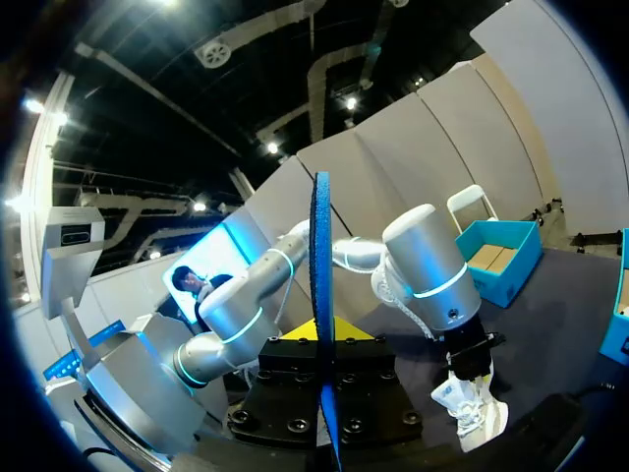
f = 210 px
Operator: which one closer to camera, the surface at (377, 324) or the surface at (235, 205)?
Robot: Should be the surface at (377, 324).
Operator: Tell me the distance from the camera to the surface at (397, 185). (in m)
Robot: About 1.93 m from the camera.
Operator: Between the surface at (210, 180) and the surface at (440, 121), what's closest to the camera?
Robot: The nearer one is the surface at (440, 121).
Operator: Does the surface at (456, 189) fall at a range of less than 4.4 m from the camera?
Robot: yes
